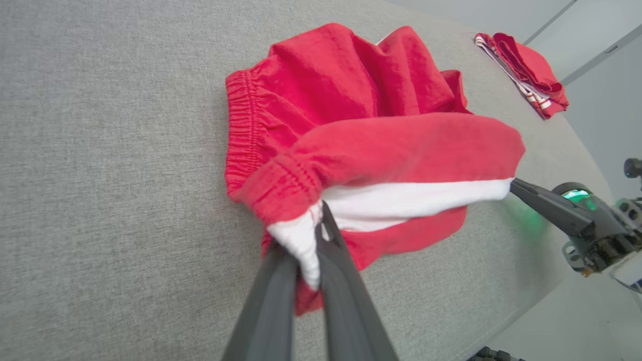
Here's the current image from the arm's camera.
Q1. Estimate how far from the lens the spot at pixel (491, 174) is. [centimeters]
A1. Looks like 21.4 centimeters.

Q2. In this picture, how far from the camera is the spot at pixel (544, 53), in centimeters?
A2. I'd estimate 109.3 centimeters.

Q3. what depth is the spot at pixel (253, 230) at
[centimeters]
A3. Maybe 16.5 centimeters.

